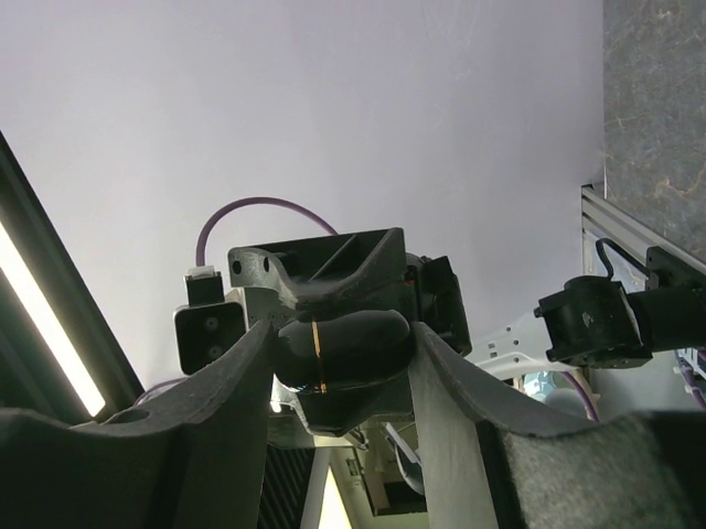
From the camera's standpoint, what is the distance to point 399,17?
608 millimetres

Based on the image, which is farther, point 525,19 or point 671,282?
point 525,19

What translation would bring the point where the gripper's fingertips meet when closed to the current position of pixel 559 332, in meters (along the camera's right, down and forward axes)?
(0.210, 0.046, 0.277)

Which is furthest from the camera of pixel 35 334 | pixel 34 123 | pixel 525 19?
pixel 35 334

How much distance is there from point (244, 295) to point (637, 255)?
0.512m

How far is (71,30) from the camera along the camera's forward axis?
2.102ft

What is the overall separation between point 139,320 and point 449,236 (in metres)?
0.625

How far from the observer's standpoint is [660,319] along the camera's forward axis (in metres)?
0.406

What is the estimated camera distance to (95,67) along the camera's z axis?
66.1cm

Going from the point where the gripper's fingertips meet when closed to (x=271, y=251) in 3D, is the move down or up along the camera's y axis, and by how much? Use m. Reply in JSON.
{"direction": "up", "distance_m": 0.028}

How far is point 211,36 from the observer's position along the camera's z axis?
0.634 m

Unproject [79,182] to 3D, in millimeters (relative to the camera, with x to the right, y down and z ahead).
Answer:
(-472, -144, 743)

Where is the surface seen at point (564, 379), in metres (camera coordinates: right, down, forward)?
(0.408, 0.219, 0.819)

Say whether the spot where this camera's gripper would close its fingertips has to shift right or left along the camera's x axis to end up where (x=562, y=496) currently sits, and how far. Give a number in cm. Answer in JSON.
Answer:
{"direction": "right", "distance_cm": 2.6}

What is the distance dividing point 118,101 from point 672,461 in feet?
2.649

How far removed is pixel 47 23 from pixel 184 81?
0.695 ft

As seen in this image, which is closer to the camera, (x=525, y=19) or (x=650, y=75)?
(x=650, y=75)

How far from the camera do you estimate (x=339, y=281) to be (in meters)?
0.167

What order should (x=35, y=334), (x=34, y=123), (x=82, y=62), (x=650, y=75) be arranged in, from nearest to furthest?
(x=650, y=75), (x=82, y=62), (x=34, y=123), (x=35, y=334)

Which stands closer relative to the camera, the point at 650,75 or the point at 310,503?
the point at 650,75

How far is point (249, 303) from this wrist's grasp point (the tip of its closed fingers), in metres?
0.120

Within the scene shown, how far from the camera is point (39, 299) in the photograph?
5.893 feet

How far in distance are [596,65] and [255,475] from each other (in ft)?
2.348

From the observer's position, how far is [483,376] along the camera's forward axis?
9.2 cm

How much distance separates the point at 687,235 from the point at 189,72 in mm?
686

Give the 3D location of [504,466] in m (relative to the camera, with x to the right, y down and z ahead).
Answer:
(0.021, 0.027, 0.057)

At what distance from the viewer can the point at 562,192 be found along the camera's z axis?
2.276ft
